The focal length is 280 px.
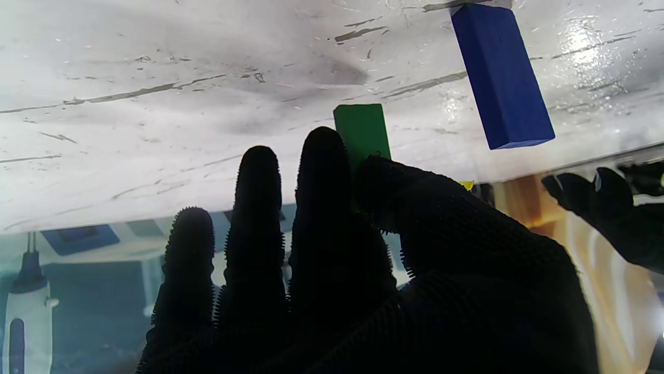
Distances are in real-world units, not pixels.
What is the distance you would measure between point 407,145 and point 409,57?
0.129 m

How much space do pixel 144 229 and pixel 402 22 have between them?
1.939 feet

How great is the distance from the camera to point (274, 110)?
0.130 metres

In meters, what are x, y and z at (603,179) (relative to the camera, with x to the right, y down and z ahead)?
(0.189, -0.005, 0.188)

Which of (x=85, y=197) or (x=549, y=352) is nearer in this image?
(x=549, y=352)

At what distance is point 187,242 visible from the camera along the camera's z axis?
0.118 meters

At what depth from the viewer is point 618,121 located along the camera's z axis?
29.1 cm

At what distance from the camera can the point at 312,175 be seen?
10.2 cm

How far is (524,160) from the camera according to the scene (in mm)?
462

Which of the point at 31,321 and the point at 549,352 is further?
the point at 31,321

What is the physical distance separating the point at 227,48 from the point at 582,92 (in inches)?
8.67

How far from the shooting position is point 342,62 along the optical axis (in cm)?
10.2

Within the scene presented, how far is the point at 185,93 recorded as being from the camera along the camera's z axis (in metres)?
0.103

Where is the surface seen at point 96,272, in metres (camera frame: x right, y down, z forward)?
(-0.380, 0.144, 0.470)

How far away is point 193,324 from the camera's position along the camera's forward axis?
0.332ft

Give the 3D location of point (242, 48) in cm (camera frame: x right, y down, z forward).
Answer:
(-2.5, -4.2, 8.6)

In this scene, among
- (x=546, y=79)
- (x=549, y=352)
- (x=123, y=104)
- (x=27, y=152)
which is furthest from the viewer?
(x=546, y=79)

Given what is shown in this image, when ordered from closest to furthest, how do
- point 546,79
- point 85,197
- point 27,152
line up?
point 27,152
point 546,79
point 85,197

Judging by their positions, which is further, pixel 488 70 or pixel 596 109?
pixel 596 109

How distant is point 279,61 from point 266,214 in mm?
57

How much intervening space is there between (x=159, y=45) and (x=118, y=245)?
0.550 meters

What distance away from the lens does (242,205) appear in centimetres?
11.3

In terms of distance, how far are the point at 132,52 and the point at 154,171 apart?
0.395ft
